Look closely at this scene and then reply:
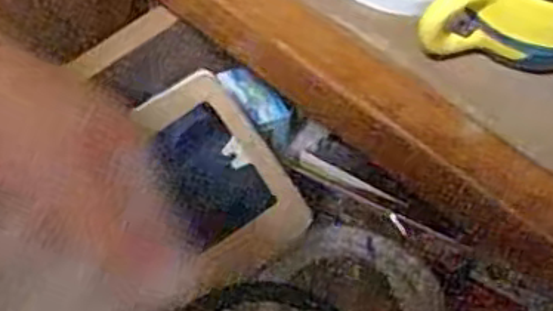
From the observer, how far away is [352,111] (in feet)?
1.334

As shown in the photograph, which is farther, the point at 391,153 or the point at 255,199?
the point at 255,199

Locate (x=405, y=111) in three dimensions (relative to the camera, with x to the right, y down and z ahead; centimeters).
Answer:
(6.1, -2.1, 39.9)

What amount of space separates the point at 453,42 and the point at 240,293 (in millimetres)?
182

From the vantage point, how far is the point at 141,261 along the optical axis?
476 millimetres

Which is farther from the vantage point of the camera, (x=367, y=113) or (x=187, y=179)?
(x=187, y=179)

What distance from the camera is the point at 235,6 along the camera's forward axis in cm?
43.3

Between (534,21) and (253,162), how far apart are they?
17.2 cm

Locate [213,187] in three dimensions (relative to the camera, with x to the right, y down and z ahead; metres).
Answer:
(-0.036, 0.018, 0.477)

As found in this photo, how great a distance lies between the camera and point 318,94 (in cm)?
41.5

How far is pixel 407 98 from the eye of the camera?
1.323 ft

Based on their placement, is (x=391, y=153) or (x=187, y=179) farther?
(x=187, y=179)

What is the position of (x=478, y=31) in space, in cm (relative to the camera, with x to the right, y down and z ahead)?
(9.5, -5.9, 40.0)

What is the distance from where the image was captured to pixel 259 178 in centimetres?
48.2

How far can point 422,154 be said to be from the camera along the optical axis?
1.300 feet

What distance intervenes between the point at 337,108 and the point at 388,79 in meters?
0.028

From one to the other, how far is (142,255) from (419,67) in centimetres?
19.0

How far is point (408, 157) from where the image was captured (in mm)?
401

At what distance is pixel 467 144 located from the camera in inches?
15.43

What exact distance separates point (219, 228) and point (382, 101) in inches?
5.37

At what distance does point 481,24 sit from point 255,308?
196 millimetres
